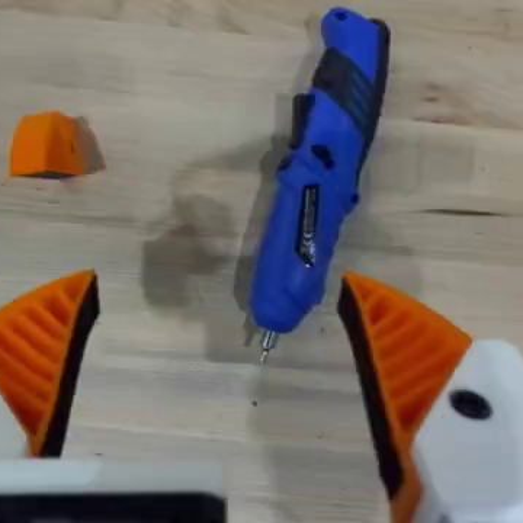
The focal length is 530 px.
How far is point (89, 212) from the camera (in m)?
0.367
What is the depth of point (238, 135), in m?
0.360
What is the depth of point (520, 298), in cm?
37.2
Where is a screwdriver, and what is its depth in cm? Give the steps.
Position in the image: (336, 111)
Edge pixels: (278, 179), (358, 199)
Size in the image = sqrt((358 - 278)^2 + (199 - 179)^2) = 82 px
Actual size: about 5.4 cm
Depth = focal length * actual size / size in the image = 530 * 5.4 / 82 = 34.9 cm
